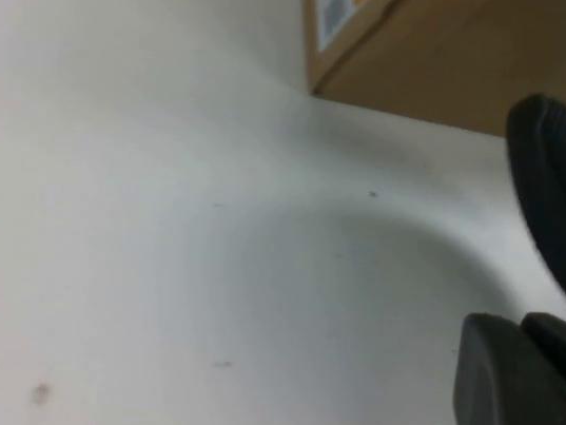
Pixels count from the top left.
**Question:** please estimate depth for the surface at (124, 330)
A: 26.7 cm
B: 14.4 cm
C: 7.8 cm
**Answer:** A

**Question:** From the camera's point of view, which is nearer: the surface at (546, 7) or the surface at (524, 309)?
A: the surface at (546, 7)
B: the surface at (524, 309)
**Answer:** A

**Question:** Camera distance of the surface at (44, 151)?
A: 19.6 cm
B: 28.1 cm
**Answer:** B

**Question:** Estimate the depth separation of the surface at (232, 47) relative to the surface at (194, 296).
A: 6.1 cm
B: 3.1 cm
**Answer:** A

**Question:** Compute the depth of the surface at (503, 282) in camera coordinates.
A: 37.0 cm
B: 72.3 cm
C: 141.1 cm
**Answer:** A

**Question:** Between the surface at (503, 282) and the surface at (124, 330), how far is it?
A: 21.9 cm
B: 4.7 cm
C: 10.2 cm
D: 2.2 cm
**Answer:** A

